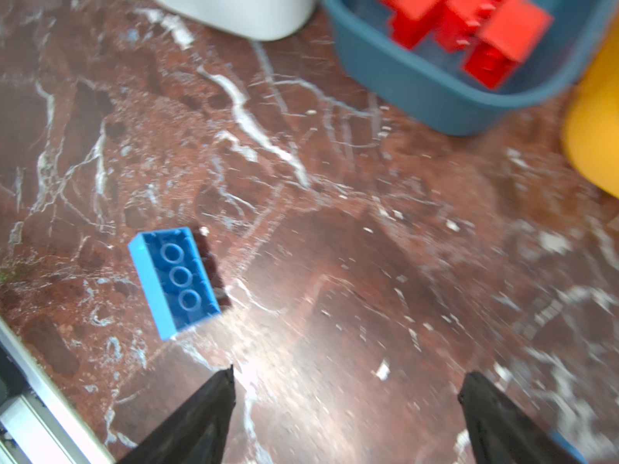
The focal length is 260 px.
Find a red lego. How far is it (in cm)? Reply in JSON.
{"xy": [518, 24], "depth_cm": 17.5}
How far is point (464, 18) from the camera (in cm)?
17.7
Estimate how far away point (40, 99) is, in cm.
20.8
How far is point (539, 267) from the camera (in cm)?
19.8
